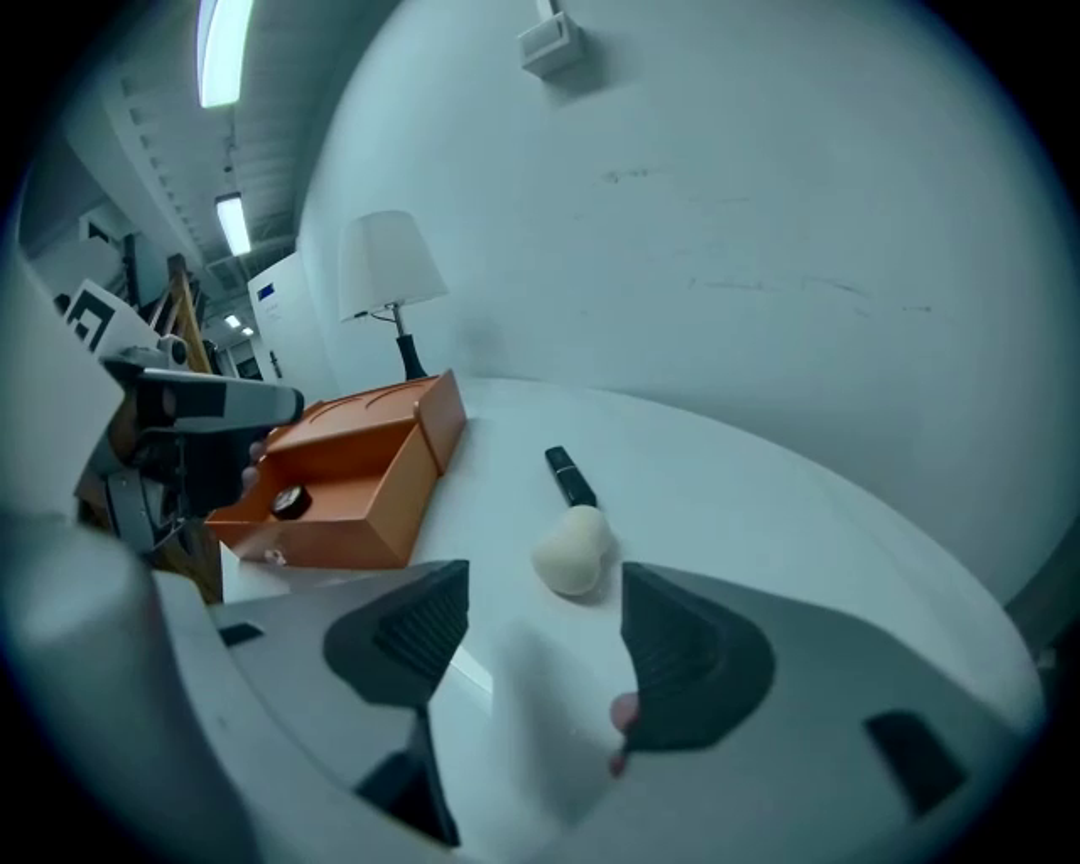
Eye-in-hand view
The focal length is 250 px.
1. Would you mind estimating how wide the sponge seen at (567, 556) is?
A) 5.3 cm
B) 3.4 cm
B
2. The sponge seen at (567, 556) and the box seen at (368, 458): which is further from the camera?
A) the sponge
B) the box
B
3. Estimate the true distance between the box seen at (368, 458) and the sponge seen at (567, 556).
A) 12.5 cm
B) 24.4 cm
B
